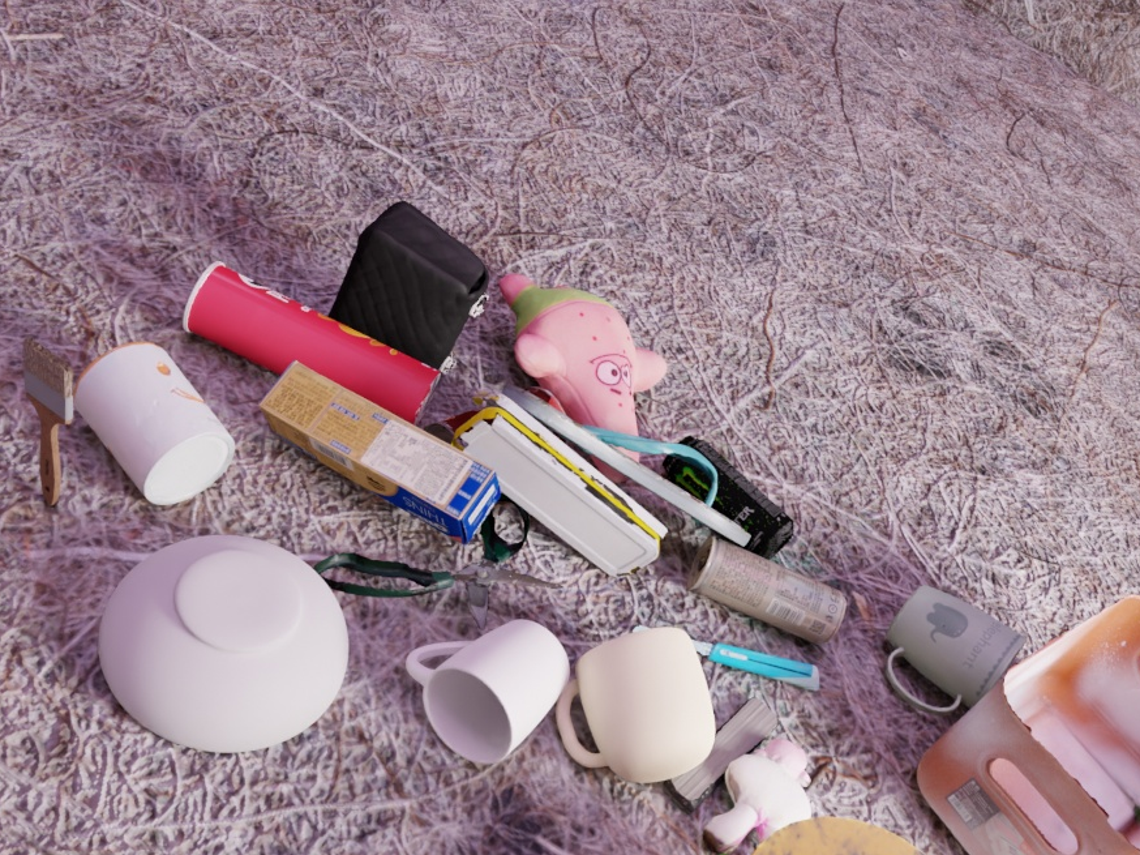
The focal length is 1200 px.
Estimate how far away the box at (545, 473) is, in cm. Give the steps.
Edge pixels: (463, 414), (649, 563)
Actual size ≈ 20.4 cm
Size in the image = √((649 − 463)² + (563 − 414)²) = 238 px
Distance from the camera = focal length × actual size ÷ size in the image = 1200 × 20.4 ÷ 238 = 102.9 cm
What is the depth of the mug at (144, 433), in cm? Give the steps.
Edge pixels: (101, 355), (206, 489)
Actual size ≈ 13.4 cm
Size in the image = √((206 − 101)² + (489 − 355)²) = 170 px
Distance from the camera = focal length × actual size ÷ size in the image = 1200 × 13.4 ÷ 170 = 94.6 cm
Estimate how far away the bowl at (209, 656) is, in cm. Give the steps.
Edge pixels: (99, 644), (349, 644)
Actual size ≈ 17.9 cm
Size in the image = 349 − 99 = 250 px
Distance from the camera = focal length × actual size ÷ size in the image = 1200 × 17.9 ÷ 250 = 85.9 cm
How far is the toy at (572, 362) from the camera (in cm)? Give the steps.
Edge pixels: (498, 281), (636, 416)
Actual size ≈ 18.9 cm
Size in the image = √((636 − 498)² + (416 − 281)²) = 193 px
Distance from the camera = focal length × actual size ÷ size in the image = 1200 × 18.9 ÷ 193 = 117.5 cm
